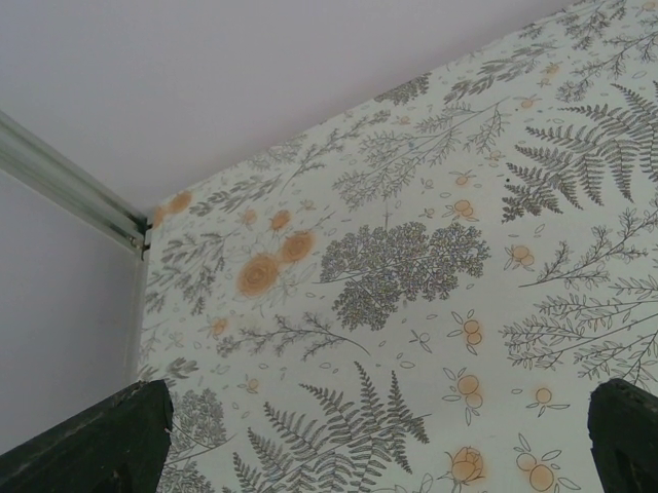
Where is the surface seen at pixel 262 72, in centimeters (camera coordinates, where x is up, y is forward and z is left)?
(16.2, 42.0, 6.1)

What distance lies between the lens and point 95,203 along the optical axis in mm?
487

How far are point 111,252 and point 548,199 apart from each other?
435mm

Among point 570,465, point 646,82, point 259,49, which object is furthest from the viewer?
point 259,49

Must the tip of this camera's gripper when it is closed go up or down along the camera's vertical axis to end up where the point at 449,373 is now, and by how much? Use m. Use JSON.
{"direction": "down", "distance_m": 0.044}

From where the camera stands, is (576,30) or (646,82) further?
(576,30)

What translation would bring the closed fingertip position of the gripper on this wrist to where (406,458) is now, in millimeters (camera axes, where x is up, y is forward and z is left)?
(-90, 162, -35)

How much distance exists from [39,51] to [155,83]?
0.285 feet

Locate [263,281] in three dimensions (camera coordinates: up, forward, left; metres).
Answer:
(-0.030, 0.378, 0.053)

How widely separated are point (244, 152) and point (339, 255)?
19.6cm

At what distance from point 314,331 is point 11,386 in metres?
0.230

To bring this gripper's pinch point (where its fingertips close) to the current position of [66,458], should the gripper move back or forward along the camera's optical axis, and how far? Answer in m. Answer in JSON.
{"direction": "back", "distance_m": 0.026}

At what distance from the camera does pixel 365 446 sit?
0.889 ft

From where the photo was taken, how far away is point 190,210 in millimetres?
473

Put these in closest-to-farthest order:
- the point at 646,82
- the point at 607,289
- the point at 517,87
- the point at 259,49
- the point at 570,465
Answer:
the point at 570,465
the point at 607,289
the point at 646,82
the point at 517,87
the point at 259,49

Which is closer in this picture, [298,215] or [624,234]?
[624,234]

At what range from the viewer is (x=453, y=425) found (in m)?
0.254

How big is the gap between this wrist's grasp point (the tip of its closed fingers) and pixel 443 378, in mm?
192

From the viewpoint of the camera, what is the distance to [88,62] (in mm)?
393

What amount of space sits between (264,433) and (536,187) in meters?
0.256

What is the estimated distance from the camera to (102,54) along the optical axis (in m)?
0.391

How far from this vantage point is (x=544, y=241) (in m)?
0.285

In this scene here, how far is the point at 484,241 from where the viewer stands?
1.000 feet

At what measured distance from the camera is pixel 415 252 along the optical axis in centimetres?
32.5

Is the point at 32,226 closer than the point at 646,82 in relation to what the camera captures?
No

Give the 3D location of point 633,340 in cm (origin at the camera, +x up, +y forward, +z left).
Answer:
(-5.3, 23.2, -17.0)

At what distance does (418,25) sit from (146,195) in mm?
340
